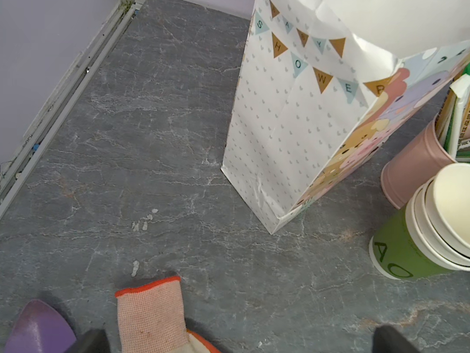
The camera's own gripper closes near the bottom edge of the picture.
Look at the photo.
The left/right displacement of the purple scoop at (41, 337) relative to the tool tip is 189 mm left.
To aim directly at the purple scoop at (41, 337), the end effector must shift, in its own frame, down.
